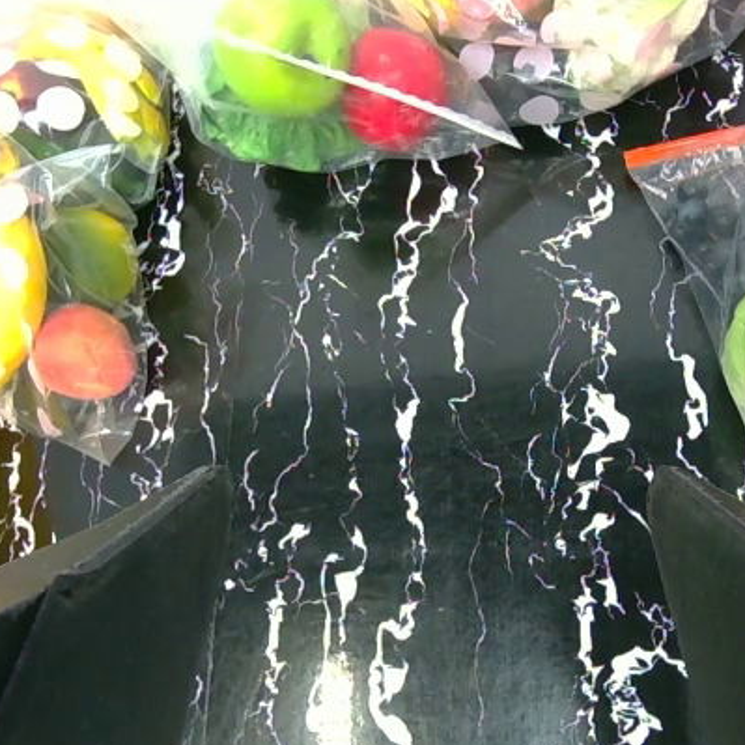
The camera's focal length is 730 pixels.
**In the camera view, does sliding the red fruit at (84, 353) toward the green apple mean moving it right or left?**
right

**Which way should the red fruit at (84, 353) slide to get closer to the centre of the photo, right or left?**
right

